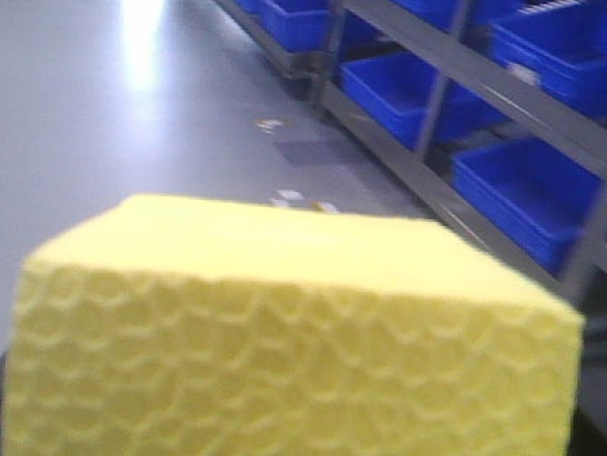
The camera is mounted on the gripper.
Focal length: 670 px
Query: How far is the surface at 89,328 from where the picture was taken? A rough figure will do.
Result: Roughly 7 cm.
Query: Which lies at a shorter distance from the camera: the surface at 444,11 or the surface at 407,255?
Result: The surface at 407,255.
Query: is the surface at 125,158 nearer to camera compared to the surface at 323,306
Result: No.
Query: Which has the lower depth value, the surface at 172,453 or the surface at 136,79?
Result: The surface at 172,453.
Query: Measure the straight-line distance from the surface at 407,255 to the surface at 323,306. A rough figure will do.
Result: Roughly 2 cm.
